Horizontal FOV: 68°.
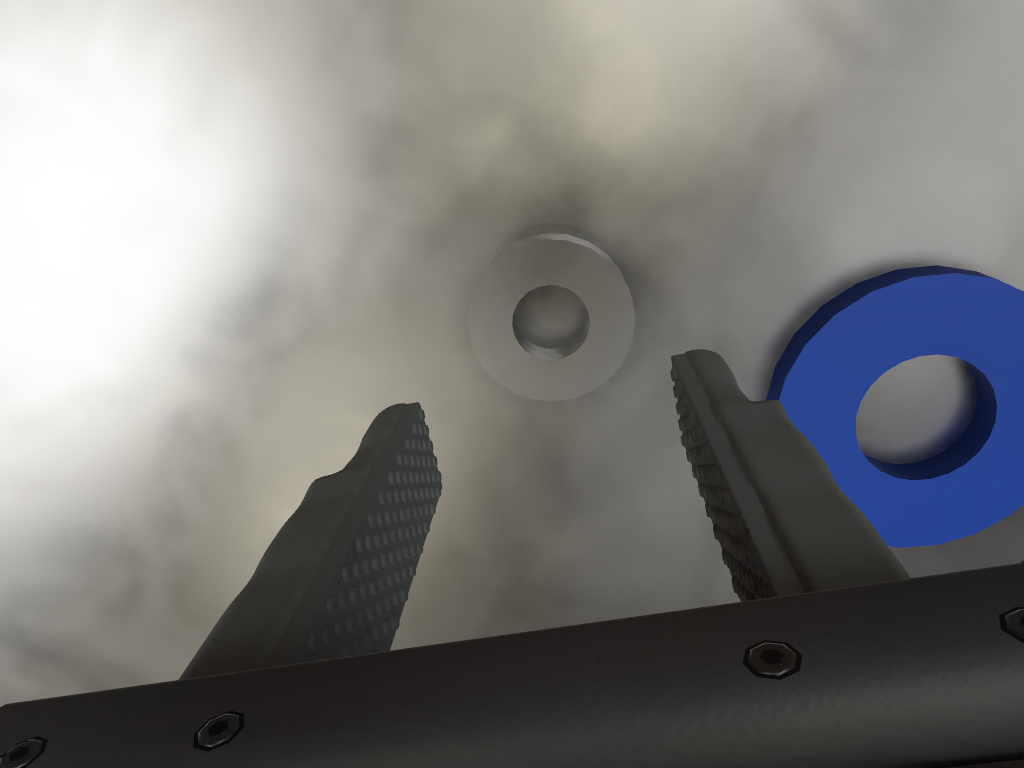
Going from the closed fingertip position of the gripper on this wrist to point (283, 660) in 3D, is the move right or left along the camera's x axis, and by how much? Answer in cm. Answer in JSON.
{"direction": "left", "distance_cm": 3.9}

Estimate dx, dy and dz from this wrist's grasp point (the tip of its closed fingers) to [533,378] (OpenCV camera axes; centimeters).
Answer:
(-0.2, -1.2, 7.6)

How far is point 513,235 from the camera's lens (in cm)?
25.9

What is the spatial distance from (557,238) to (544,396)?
0.178ft

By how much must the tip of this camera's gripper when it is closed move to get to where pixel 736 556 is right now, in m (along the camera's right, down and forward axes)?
(0.026, 0.018, -0.065)

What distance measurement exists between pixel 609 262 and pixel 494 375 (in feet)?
0.18

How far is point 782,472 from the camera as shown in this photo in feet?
0.37

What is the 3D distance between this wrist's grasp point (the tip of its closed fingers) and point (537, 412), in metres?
0.09

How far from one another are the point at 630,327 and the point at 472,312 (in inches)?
2.09

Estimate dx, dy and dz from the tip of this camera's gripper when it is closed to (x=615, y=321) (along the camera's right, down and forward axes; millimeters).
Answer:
(25, -30, 68)

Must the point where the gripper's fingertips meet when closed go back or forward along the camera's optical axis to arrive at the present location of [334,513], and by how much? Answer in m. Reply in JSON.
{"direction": "back", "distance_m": 0.052}

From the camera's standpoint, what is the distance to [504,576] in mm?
304

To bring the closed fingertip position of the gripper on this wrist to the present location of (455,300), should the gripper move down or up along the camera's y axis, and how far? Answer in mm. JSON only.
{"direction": "up", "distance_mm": 39}

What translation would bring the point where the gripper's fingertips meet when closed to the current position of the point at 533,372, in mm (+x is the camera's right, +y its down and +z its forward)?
(-2, -14, 76)

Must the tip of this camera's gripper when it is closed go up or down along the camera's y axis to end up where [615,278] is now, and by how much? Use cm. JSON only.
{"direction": "up", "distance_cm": 4.4}

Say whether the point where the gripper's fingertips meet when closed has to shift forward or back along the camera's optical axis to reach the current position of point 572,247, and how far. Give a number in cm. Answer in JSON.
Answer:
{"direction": "forward", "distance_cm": 6.0}

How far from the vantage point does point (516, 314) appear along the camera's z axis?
0.27m

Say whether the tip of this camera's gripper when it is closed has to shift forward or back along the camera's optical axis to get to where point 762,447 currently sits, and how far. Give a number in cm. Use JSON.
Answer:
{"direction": "back", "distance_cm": 6.3}

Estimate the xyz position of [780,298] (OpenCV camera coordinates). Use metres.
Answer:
(0.092, -0.029, 0.260)

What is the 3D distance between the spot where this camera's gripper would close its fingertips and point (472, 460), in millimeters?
107
